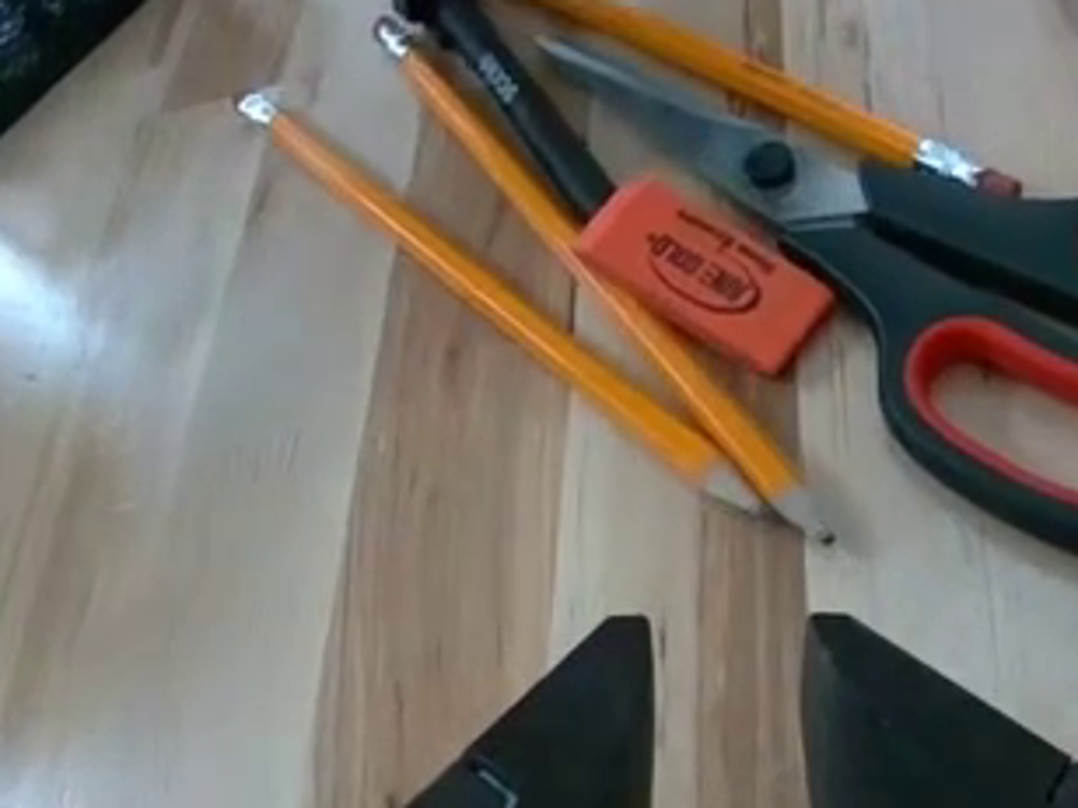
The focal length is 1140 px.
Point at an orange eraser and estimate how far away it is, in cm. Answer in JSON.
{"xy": [701, 274], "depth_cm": 21.2}
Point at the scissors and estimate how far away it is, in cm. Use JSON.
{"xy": [967, 264], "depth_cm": 19.9}
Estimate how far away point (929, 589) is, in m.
0.180
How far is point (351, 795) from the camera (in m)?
0.192
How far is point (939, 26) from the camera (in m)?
0.240
